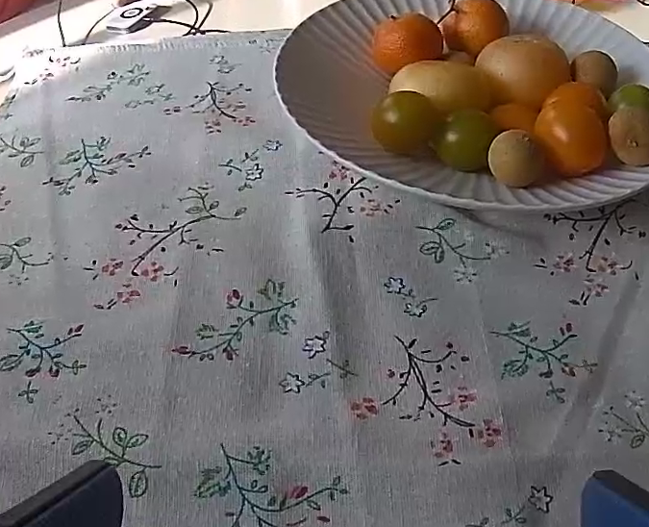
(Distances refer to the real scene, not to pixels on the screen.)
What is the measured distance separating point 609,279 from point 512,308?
47 mm

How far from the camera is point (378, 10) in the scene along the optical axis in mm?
389

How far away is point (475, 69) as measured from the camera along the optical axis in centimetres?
32.8

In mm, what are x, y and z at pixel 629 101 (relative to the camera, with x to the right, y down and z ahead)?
(137, -75, 299)

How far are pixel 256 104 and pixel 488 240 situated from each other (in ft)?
0.49

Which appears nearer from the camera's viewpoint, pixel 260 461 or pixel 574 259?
pixel 260 461

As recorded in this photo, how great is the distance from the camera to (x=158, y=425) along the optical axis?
0.790 ft

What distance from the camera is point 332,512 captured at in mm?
220

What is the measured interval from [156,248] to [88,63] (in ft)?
0.61

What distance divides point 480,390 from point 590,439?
0.04 metres

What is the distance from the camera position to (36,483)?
225mm

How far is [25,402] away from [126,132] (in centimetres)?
16.8

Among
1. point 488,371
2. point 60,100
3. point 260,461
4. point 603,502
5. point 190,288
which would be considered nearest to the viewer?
point 603,502

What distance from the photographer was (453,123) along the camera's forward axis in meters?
0.30

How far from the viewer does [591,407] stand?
242 mm

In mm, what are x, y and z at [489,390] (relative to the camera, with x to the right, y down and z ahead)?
(59, 45, 249)

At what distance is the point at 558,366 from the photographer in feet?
0.84

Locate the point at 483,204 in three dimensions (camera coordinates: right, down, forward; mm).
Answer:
(59, -22, 264)

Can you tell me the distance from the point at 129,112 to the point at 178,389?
0.19m

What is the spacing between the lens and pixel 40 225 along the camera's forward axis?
1.053 feet

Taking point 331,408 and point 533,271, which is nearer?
point 331,408

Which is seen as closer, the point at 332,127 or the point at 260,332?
the point at 260,332

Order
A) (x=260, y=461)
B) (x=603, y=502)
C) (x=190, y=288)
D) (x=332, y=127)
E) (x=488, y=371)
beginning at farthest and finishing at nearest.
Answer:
(x=332, y=127) → (x=190, y=288) → (x=488, y=371) → (x=260, y=461) → (x=603, y=502)
